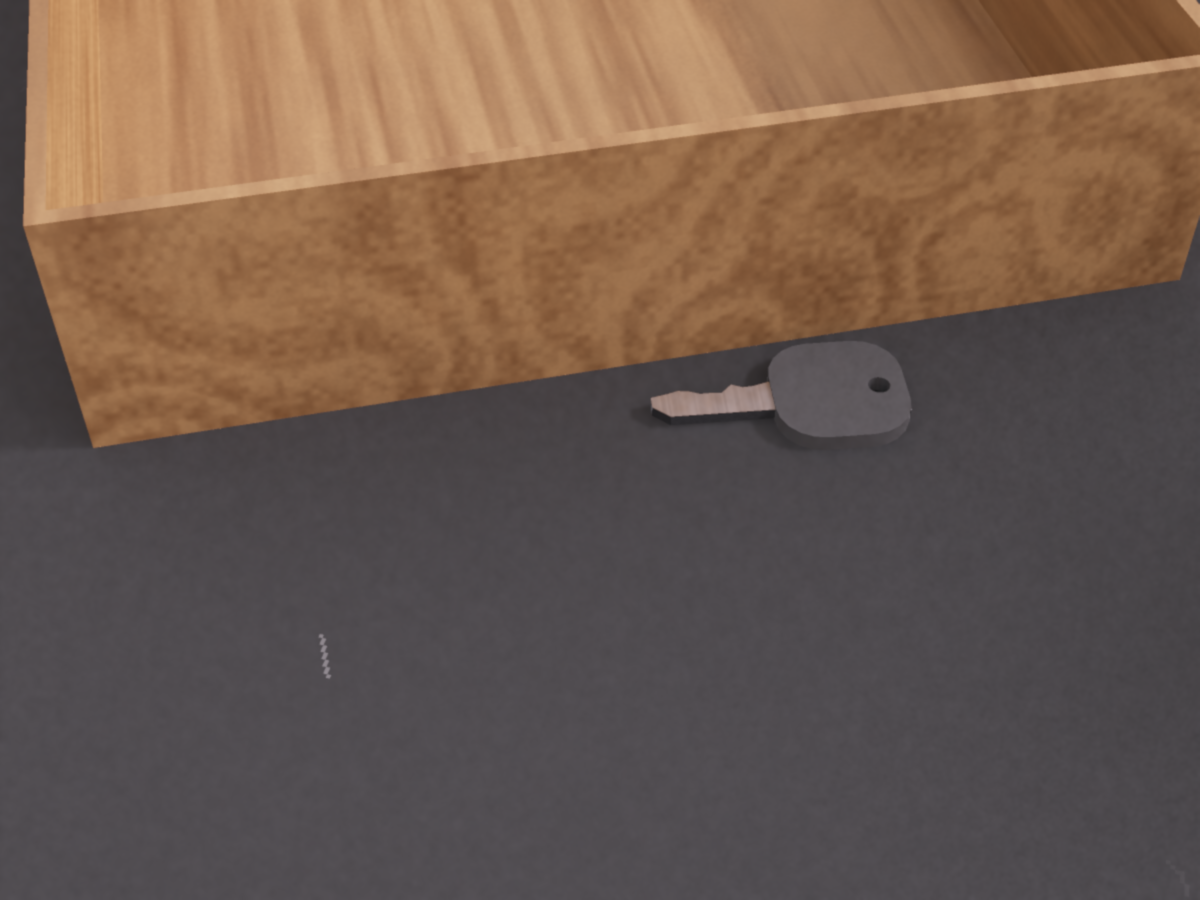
what depth is the key located at 811,397 at
[cm]
30.2 cm
Could you figure out which of the point at 639,592 and the point at 744,46 is farther away?
the point at 744,46
What's the distance to the point at 127,192 from the camera position, in cm?
34.5 cm
What distance separates the point at 300,169 from the camera, in cm?
35.0 cm
